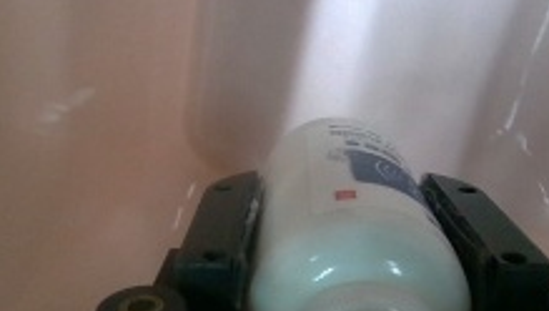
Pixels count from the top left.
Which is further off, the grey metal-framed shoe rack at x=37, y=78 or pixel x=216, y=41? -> Grey metal-framed shoe rack not found.
checking depth order, the white bottle at x=357, y=259 or pixel x=329, y=46 nearer the camera? -> The white bottle at x=357, y=259.
